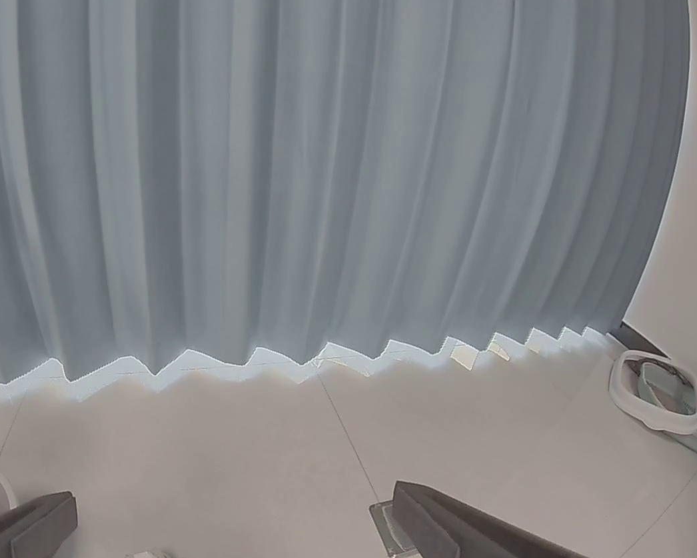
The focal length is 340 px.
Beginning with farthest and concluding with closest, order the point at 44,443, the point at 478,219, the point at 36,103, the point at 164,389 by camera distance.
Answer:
1. the point at 478,219
2. the point at 164,389
3. the point at 44,443
4. the point at 36,103

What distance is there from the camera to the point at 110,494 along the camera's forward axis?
17.95 inches

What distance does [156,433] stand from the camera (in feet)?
2.02

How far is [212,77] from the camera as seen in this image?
58.4 cm

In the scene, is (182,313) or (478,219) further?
(478,219)

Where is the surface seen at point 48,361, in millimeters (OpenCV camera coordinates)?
(-790, 203, 673)

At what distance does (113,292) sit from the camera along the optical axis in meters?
0.69

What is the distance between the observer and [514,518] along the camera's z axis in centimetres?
61.3

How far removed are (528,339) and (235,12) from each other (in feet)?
4.26

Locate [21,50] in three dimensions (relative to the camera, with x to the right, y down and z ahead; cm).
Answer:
(-51.2, -43.4, 36.8)

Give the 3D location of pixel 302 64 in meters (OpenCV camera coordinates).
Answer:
(-0.067, -0.420, 0.634)

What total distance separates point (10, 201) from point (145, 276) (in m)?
0.37

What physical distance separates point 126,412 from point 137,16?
81.6 centimetres

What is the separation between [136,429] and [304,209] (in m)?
0.62

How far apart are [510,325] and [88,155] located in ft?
4.15

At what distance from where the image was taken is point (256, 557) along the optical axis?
0.45 m

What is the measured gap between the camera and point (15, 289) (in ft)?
1.82

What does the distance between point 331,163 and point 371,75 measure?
8.27 inches

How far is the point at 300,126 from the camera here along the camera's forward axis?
0.69 meters

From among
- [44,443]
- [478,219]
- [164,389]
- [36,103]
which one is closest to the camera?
[36,103]

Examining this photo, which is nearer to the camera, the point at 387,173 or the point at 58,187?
the point at 58,187

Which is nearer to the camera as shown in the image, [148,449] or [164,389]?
[148,449]

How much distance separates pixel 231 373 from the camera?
2.786 ft
